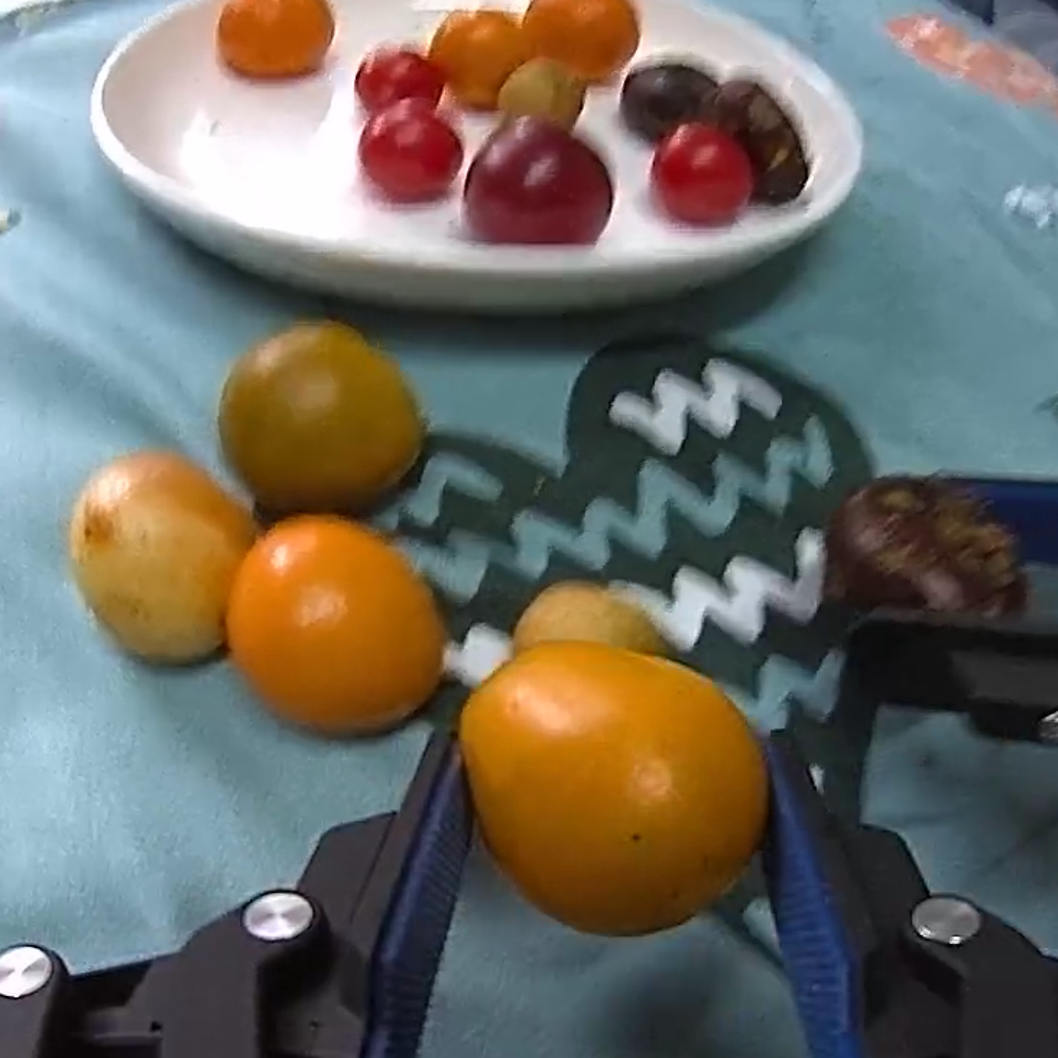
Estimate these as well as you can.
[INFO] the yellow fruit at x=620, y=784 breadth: 0.04m.
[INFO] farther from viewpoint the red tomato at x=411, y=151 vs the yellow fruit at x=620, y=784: The red tomato.
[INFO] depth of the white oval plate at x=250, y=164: 0.25m.
